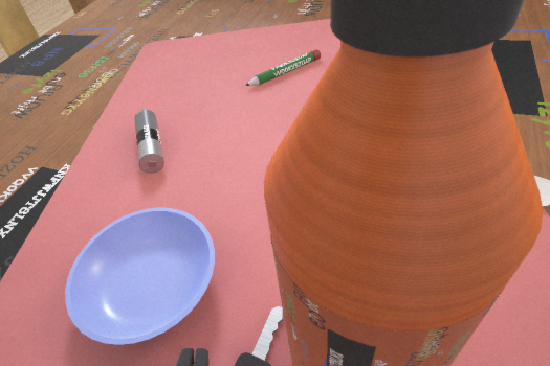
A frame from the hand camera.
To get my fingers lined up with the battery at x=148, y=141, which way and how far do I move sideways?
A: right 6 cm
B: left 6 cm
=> B: left 6 cm
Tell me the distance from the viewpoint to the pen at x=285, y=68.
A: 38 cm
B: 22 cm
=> A: 38 cm
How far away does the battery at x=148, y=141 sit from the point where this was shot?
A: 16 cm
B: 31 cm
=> B: 31 cm
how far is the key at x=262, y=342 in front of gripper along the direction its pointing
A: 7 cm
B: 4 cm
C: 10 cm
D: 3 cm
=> A: 7 cm
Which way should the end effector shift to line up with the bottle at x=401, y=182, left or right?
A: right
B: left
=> A: right
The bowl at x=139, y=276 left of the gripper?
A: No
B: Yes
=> B: Yes
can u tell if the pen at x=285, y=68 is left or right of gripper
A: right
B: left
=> A: right
